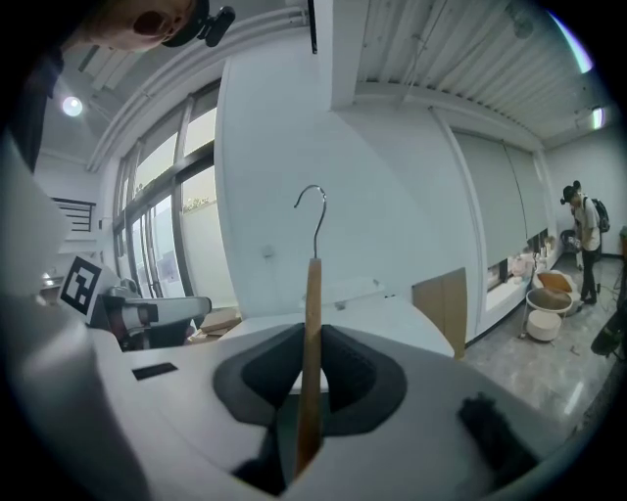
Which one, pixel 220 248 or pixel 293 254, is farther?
pixel 220 248

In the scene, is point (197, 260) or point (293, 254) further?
point (197, 260)

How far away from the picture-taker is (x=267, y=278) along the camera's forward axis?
1.15 metres

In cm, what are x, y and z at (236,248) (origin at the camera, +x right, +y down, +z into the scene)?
(-65.9, -3.1, 114.9)

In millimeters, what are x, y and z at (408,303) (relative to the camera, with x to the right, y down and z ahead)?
(551, 312, 773)

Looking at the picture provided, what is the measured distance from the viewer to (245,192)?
1.13 metres

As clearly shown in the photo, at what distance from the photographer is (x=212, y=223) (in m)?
1.49

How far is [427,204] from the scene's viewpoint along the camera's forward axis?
104.7 centimetres

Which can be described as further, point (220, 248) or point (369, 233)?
point (220, 248)

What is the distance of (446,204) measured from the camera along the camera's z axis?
40.79 inches

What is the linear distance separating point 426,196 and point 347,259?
0.89 metres

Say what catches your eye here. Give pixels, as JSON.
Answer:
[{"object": "wire hook", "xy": [317, 228]}]

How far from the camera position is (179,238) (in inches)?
59.57

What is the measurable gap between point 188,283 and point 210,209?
3.218 feet

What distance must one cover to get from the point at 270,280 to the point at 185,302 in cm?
104.0

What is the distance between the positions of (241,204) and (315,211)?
0.63 meters

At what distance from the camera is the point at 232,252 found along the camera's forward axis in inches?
44.71

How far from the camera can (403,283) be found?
42.64 inches
